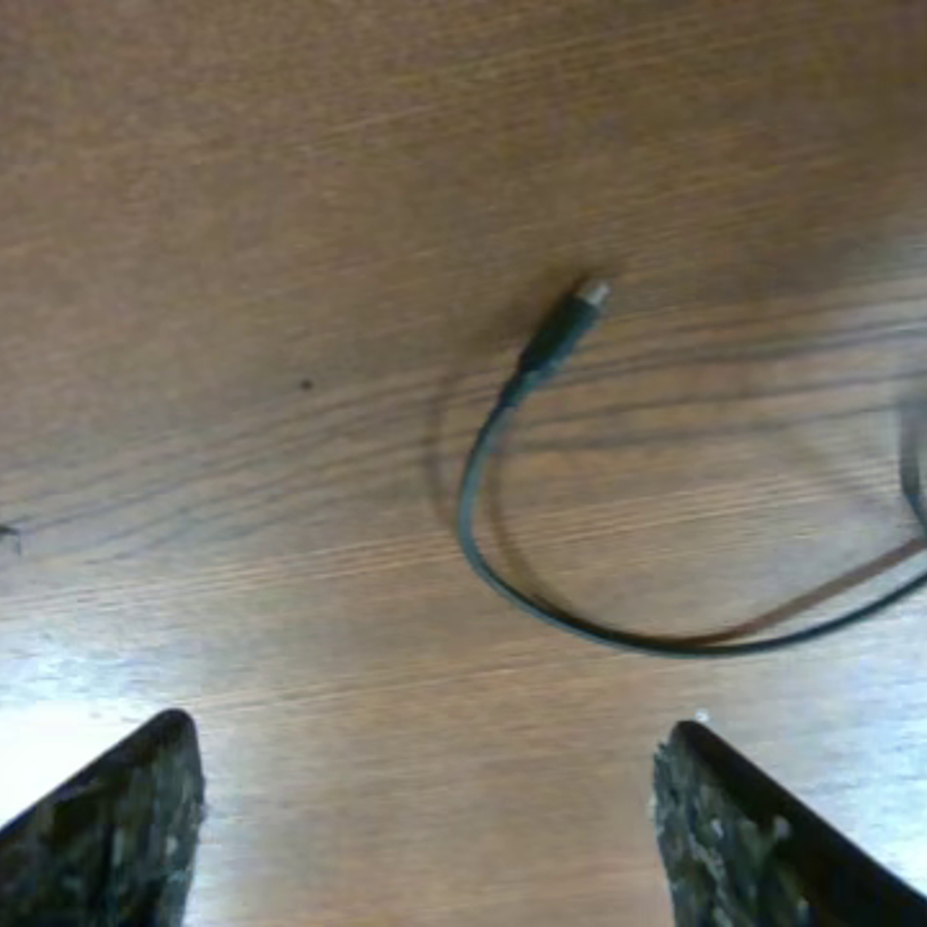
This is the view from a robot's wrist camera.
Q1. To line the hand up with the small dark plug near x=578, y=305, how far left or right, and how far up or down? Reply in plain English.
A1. The horizontal and vertical correction to target the small dark plug near x=578, y=305 is 3.6 centimetres right and 1.0 centimetres up.

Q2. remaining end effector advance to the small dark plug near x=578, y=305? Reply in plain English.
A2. Along where the gripper points, the separation between its tips and the small dark plug near x=578, y=305 is 15.5 centimetres.

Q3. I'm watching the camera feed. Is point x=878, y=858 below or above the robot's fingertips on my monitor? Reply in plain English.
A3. In the image, point x=878, y=858 is below the robot's fingertips.

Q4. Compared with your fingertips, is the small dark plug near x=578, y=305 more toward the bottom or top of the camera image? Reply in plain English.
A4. The small dark plug near x=578, y=305 is closer to the top edge than the fingertips.

